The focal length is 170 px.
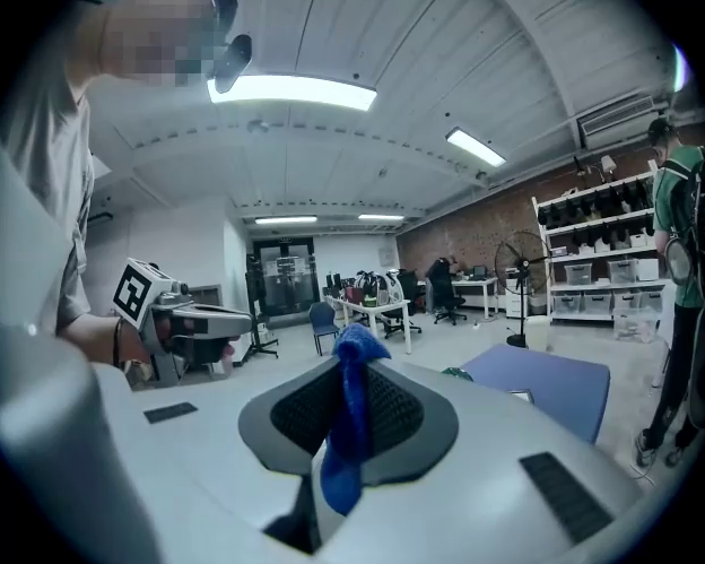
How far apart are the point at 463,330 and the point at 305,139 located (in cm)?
367.8

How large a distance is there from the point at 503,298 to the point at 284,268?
5.83 meters

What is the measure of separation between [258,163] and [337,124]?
1.23m

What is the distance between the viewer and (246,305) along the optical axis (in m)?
3.37

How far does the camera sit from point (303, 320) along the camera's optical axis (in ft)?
16.89

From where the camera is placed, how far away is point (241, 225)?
134.31 inches

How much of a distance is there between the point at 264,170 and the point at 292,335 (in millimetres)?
3508

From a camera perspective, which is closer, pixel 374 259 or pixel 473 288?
pixel 473 288

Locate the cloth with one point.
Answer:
(351, 409)

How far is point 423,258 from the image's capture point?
5.18m

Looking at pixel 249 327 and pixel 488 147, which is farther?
pixel 488 147

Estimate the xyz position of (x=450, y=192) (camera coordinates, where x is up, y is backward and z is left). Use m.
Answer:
(2.205, -3.596, -2.435)

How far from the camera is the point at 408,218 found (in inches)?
204.48

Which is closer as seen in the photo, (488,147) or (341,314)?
(488,147)

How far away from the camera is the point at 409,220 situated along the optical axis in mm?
5315

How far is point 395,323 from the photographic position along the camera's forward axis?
10.618 feet

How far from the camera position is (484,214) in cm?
313.3

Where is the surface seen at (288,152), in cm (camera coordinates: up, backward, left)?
(172.1, -185.3, 85.6)
